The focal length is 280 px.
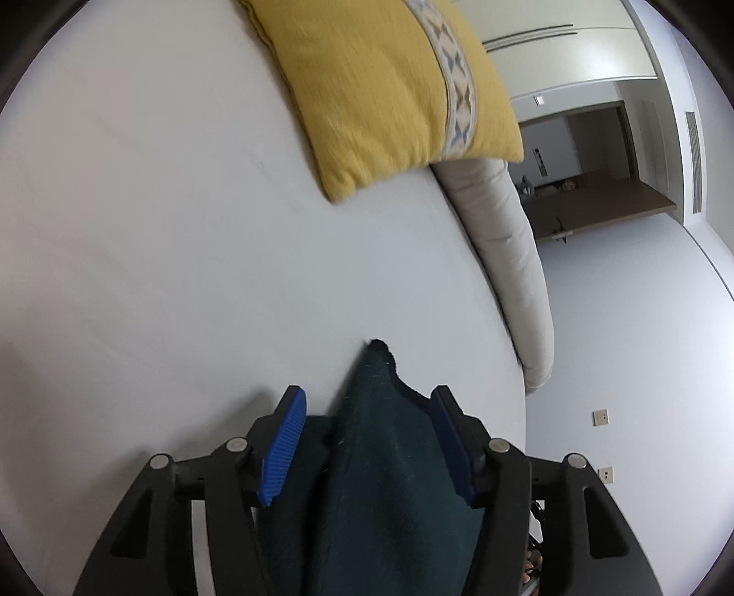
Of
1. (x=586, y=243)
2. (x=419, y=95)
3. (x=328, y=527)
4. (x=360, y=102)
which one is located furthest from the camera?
(x=586, y=243)

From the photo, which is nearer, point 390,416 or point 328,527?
point 328,527

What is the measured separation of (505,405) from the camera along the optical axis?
0.563 m

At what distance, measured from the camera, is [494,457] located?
0.225ft

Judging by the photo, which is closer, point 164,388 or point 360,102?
point 164,388

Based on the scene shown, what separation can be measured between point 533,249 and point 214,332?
2.267 ft

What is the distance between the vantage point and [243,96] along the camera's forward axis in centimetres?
14.8

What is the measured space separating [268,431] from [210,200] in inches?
4.69

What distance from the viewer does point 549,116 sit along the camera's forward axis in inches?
62.00

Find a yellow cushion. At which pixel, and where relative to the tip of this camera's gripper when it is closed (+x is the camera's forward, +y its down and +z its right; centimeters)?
[385, 87], offset (6.1, -24.2, 1.7)

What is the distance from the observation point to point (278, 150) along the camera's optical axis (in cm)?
17.2

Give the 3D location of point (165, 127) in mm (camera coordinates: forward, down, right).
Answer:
(99, -106, -112)

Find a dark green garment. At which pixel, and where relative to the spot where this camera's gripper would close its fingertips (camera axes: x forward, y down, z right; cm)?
(385, 458), offset (4.1, 6.0, 1.3)

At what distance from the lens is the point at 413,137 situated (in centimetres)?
23.3

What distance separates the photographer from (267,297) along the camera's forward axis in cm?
14.6

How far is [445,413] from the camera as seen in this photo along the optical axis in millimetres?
96

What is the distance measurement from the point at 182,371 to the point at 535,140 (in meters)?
3.892

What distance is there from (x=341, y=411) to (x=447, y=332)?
21.6 cm

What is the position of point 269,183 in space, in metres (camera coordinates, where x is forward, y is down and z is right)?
(0.161, -0.087, -0.063)

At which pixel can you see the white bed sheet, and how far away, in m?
[160, 252], 0.099 m
